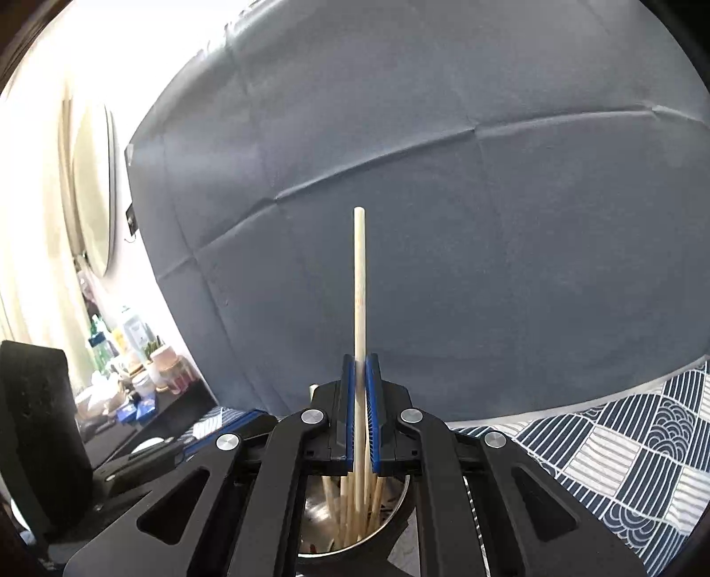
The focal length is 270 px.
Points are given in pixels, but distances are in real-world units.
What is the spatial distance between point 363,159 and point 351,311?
0.156m

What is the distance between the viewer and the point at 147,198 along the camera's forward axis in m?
0.381

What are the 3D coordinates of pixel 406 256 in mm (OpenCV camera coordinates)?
(48, -35, 246)

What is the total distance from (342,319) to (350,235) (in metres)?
0.095

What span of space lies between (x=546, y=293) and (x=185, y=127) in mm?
502

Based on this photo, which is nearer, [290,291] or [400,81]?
[400,81]

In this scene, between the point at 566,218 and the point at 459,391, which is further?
the point at 459,391

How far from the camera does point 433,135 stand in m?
0.194

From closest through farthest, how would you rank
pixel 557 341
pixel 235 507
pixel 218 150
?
1. pixel 235 507
2. pixel 557 341
3. pixel 218 150

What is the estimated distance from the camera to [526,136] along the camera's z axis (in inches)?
6.41

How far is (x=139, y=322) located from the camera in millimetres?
539

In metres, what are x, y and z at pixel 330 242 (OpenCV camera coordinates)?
(-0.024, -0.053, 0.270)

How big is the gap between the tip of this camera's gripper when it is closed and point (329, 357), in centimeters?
20.9

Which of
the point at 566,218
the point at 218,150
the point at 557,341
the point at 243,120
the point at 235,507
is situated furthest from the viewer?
the point at 218,150

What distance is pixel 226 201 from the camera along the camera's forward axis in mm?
303

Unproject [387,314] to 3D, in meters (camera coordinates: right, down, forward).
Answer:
(0.034, 0.020, 0.278)

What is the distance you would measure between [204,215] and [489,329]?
14.89 inches

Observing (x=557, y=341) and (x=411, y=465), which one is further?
(x=557, y=341)

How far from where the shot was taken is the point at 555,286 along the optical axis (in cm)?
20.0

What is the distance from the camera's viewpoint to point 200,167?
30.3 cm

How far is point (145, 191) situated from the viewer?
14.88 inches

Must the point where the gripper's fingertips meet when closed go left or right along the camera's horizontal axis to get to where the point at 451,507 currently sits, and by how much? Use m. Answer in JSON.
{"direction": "right", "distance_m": 0.020}

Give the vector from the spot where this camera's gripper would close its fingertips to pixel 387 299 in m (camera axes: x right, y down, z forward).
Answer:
(0.032, -0.033, 0.142)

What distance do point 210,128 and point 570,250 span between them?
0.433 metres

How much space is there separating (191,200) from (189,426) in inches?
18.07

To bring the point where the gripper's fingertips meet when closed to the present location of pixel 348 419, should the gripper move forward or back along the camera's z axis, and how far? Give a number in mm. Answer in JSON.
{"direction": "back", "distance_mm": 48}

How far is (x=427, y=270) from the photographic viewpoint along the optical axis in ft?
0.801
